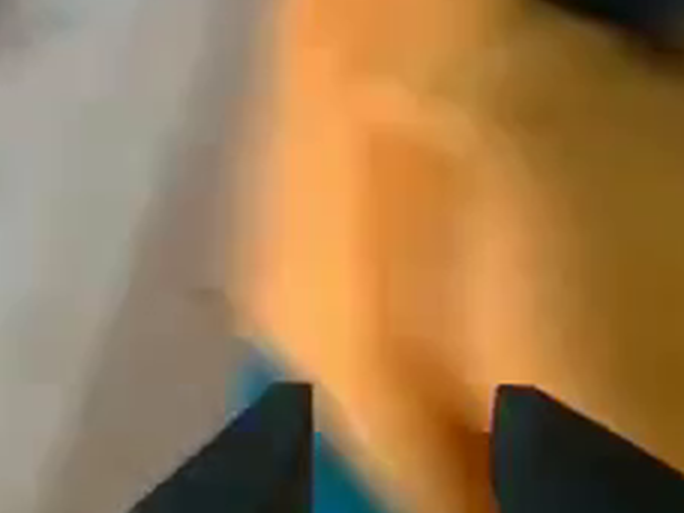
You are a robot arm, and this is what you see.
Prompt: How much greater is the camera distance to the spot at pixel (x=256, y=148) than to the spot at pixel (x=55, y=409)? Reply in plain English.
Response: Measured from the camera, the spot at pixel (x=256, y=148) sits behind the spot at pixel (x=55, y=409) by 0.052 m.

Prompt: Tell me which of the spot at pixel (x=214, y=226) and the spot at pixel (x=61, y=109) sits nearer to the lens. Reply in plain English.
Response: Between the spot at pixel (x=61, y=109) and the spot at pixel (x=214, y=226), the nearer to the camera turns out to be the spot at pixel (x=214, y=226).

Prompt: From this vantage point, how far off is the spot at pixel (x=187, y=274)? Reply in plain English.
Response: Measured from the camera, the spot at pixel (x=187, y=274) is 0.279 m away.

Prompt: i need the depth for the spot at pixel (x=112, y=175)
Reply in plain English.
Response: Relative to the camera, the spot at pixel (x=112, y=175) sits at a depth of 0.315 m.

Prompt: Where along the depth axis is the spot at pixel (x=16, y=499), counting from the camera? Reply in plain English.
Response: From where the picture was taken, the spot at pixel (x=16, y=499) is about 0.240 m away.

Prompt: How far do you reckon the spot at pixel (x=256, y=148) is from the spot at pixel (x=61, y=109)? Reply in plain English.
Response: Straight-line distance, the spot at pixel (x=256, y=148) to the spot at pixel (x=61, y=109): 0.085 m.

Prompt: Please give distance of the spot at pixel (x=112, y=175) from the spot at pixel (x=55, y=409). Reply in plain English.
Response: The spot at pixel (x=112, y=175) and the spot at pixel (x=55, y=409) are 0.089 m apart.

